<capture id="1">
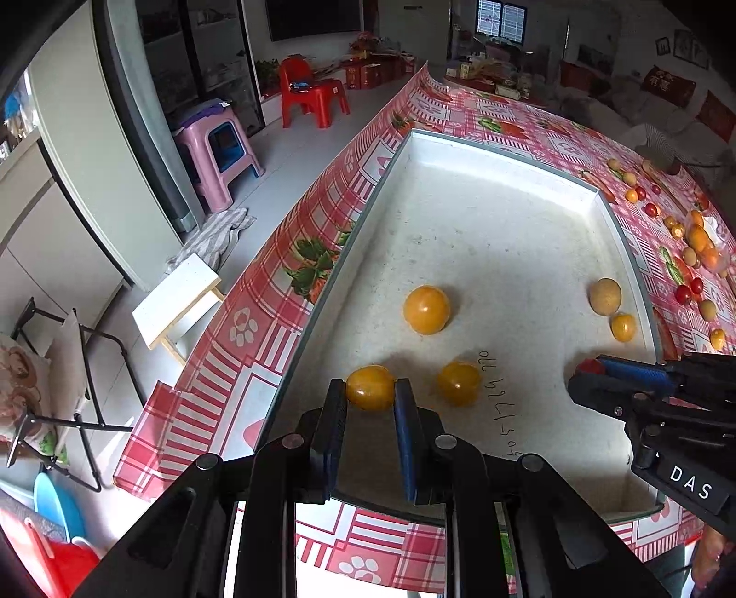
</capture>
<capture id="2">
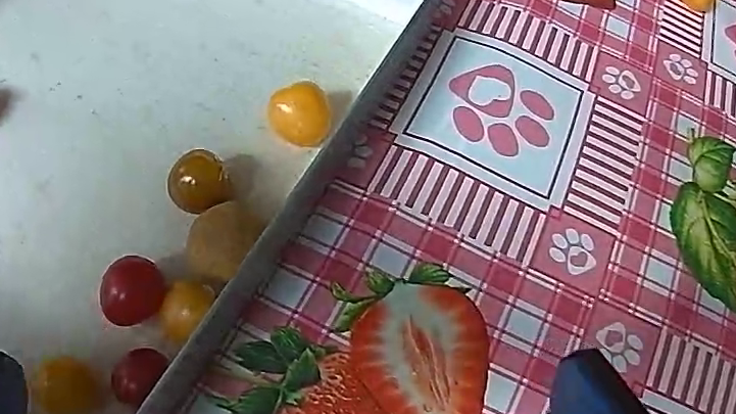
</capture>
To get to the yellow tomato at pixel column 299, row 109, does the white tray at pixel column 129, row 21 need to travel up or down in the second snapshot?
down
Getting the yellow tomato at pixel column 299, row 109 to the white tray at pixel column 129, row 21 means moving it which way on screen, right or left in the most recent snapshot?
left
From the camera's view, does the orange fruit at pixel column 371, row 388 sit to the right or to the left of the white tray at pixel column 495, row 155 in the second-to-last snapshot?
left
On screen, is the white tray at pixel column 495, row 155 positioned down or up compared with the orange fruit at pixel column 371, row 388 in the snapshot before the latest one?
up
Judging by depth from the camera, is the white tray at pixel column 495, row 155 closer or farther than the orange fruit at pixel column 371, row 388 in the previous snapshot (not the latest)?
farther
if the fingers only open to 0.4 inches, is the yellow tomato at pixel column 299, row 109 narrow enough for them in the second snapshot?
nope
